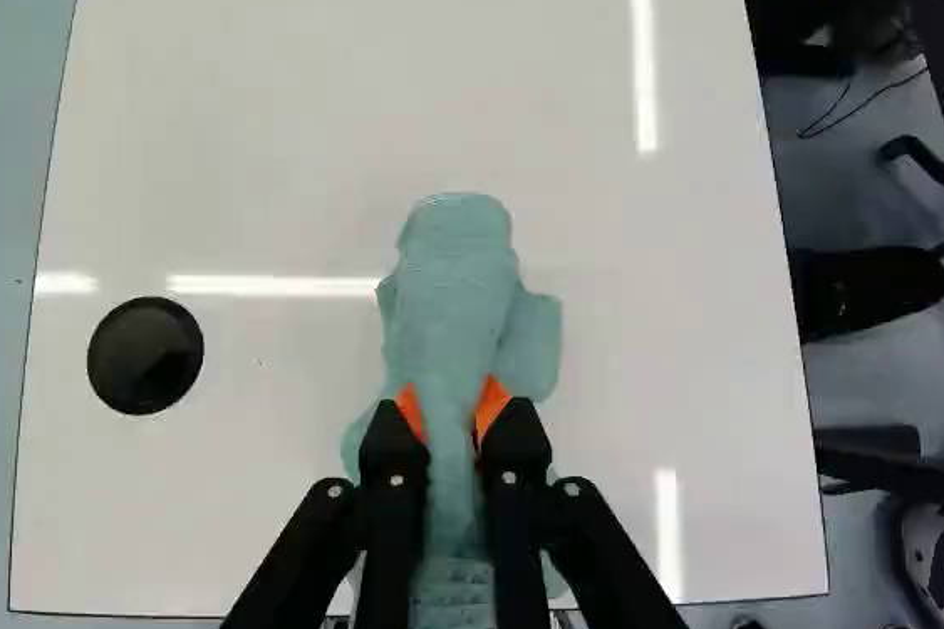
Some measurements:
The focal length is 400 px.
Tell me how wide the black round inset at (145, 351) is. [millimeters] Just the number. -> 91
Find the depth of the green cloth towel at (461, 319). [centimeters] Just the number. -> 13.9
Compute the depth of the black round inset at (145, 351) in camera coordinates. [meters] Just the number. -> 0.303
